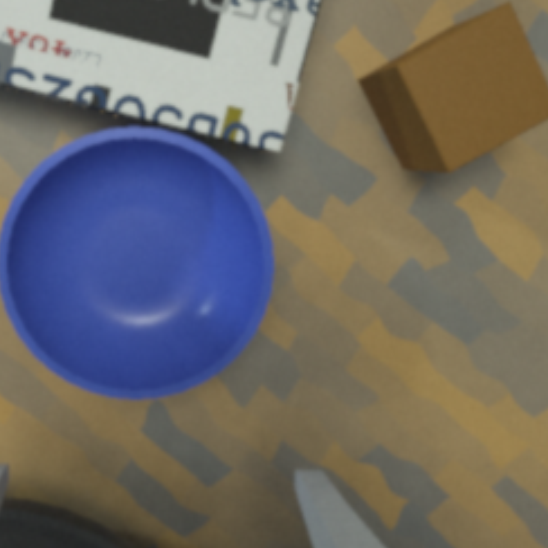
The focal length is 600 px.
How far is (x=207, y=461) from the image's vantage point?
222 mm

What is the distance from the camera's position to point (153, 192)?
194 millimetres

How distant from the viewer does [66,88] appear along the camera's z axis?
15.7 cm

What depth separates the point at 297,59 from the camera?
0.554 feet

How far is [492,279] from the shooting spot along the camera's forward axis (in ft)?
0.746

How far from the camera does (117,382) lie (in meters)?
0.185

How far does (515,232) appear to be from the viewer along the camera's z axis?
0.739ft

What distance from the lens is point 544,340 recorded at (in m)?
0.236

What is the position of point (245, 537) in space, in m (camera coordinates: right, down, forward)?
(-0.013, 0.098, 0.231)

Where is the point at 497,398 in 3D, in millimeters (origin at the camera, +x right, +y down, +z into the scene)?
(75, 44, 237)

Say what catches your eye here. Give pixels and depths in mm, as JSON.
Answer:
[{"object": "cube", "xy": [461, 93], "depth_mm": 177}, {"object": "bowl", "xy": [135, 263], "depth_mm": 198}]
